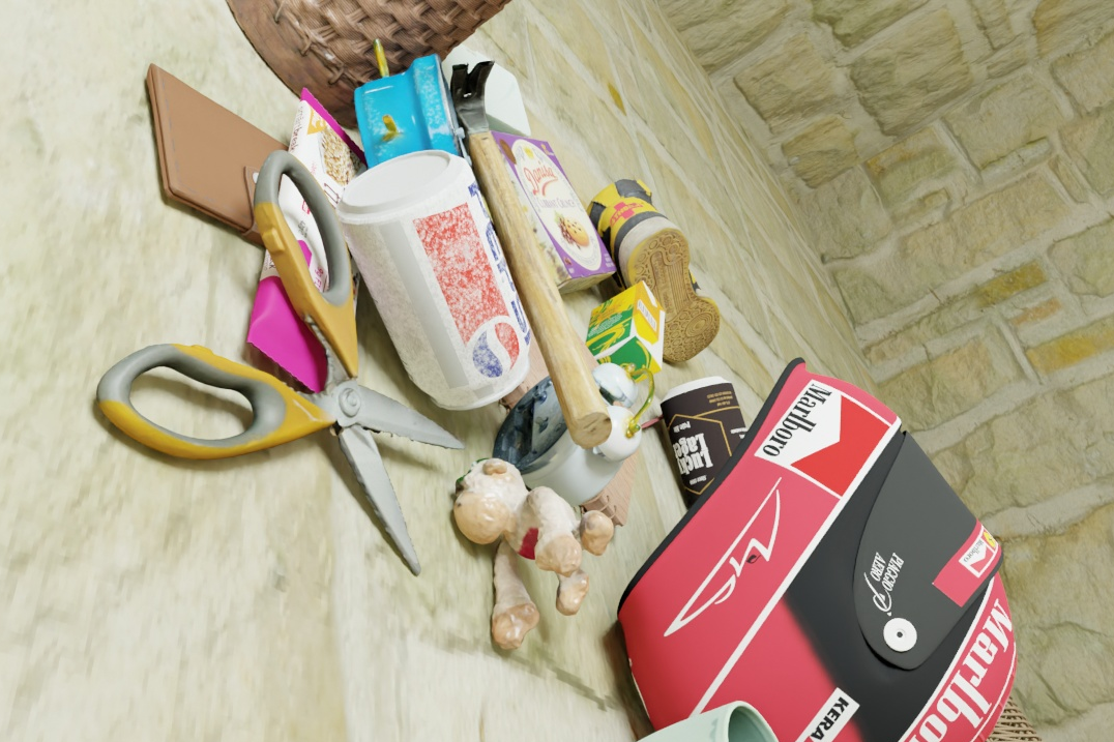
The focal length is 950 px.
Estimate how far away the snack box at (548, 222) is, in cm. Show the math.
Opposite edges: (519, 135), (589, 288)
Physical span ≈ 15.2 cm
Span in pixels = √((589 − 519)² + (288 − 135)²) = 168 px
Distance = focal length × physical span / span in pixels = 950 × 15.2 / 168 = 86.0 cm
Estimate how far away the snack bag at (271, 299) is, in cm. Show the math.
Opposite edges: (329, 115), (285, 372)
Physical span ≈ 14.5 cm
Span in pixels = √((329 − 285)² + (372 − 115)²) = 261 px
Distance = focal length × physical span / span in pixels = 950 × 14.5 / 261 = 52.8 cm
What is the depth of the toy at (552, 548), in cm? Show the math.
Opposite edges: (569, 503), (494, 643)
Physical span ≈ 8.9 cm
Span in pixels = √((569 − 494)² + (643 − 503)²) = 159 px
Distance = focal length × physical span / span in pixels = 950 × 8.9 / 159 = 53.2 cm
